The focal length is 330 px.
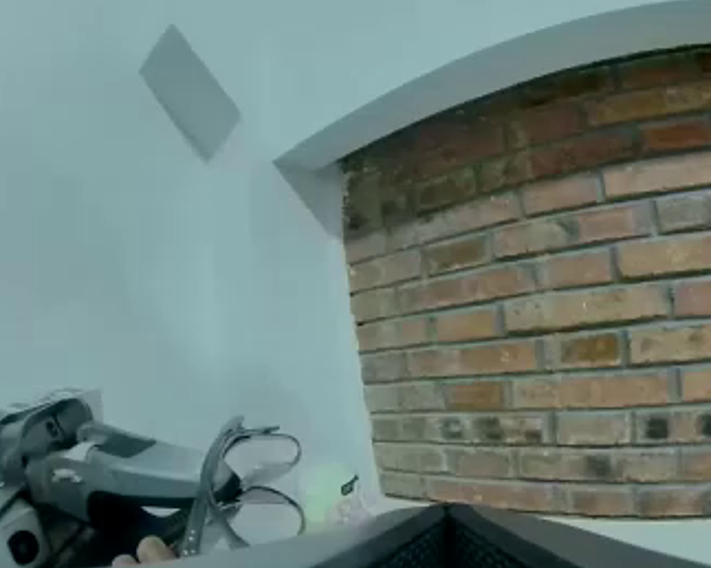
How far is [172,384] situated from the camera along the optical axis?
48.2 centimetres

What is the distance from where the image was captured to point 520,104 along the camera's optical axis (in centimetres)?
47.7

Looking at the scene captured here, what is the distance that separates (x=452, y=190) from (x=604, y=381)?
15.40 inches

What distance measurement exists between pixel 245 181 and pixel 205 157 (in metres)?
0.088

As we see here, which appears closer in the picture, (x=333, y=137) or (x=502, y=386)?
(x=502, y=386)

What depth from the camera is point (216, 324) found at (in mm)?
545

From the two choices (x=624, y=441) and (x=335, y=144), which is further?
(x=335, y=144)

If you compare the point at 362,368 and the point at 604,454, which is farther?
the point at 362,368

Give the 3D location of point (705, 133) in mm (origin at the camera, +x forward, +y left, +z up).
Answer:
(290, -457, 245)

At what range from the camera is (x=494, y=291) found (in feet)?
1.572

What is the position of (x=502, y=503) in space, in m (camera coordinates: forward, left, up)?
(0.426, -0.223, -0.356)

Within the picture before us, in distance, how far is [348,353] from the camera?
2.137 ft

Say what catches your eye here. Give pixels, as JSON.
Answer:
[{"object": "glasses", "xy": [252, 474]}]

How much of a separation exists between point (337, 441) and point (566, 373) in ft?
1.387

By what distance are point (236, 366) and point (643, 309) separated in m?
0.610

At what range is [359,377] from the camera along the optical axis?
65.1 cm

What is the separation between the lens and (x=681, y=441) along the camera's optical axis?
268 mm

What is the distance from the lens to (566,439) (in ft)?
1.231
